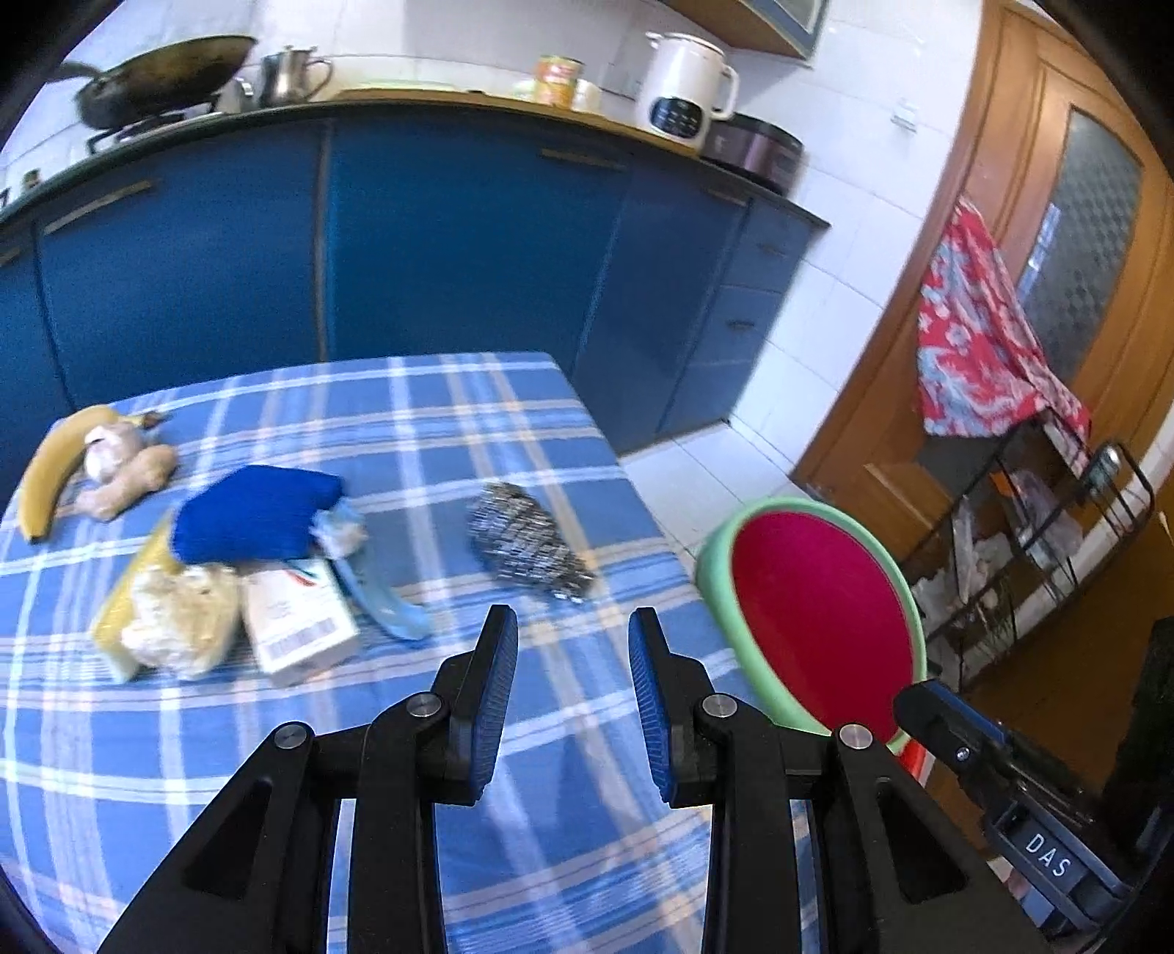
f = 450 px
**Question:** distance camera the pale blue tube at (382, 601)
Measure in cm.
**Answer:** About 19.8 cm.

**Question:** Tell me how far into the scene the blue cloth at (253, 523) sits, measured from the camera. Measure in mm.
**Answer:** About 169 mm.

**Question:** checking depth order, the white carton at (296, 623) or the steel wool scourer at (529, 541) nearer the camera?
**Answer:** The white carton.

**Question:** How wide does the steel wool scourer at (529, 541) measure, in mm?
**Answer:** About 43 mm.

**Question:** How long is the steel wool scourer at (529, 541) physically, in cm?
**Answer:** About 7.6 cm.

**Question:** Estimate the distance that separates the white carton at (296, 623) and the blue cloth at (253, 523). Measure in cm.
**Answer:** About 5.0 cm.

